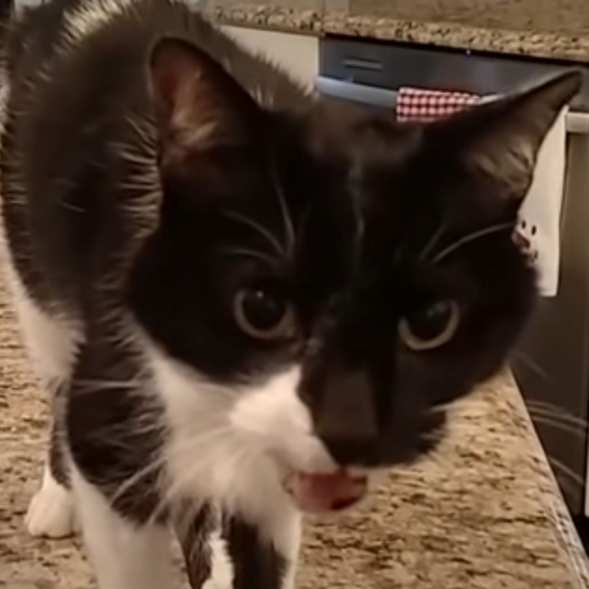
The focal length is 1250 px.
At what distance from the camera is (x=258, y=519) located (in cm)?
80

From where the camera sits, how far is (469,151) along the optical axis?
696 millimetres

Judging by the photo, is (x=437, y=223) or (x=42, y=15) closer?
(x=437, y=223)

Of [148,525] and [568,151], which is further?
[568,151]

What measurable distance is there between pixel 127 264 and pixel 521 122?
9.7 inches

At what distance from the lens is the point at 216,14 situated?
2681mm

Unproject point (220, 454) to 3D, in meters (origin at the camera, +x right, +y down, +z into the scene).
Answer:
(-0.04, 0.10, 0.75)

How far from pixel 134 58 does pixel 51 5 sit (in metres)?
0.25

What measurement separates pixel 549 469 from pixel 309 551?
0.71ft

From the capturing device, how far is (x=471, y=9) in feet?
8.27

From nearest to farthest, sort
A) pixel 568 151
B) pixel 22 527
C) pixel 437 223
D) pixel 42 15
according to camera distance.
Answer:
1. pixel 437 223
2. pixel 22 527
3. pixel 42 15
4. pixel 568 151

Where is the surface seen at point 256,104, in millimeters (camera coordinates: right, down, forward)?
(-21, -102, 677)

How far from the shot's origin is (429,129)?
705mm

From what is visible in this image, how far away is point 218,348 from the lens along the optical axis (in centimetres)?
69

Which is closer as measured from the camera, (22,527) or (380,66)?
(22,527)

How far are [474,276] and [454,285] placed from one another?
0.02m

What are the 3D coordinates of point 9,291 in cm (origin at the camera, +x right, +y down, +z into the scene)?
(-27, 0, 117)

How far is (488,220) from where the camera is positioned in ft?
2.33

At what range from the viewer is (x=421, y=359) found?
2.23 feet

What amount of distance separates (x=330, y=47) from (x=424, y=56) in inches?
10.5

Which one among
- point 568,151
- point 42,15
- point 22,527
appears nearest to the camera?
point 22,527

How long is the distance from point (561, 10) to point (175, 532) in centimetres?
191

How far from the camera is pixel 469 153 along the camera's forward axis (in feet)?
2.29
